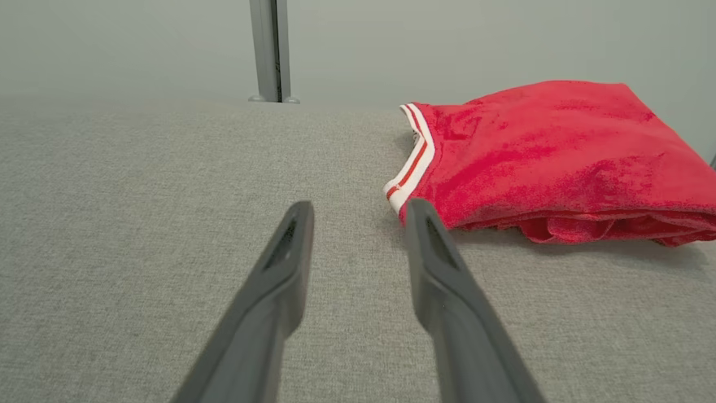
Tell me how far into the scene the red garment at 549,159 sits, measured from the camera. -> It's 263 millimeters away.
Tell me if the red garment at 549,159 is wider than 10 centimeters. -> yes
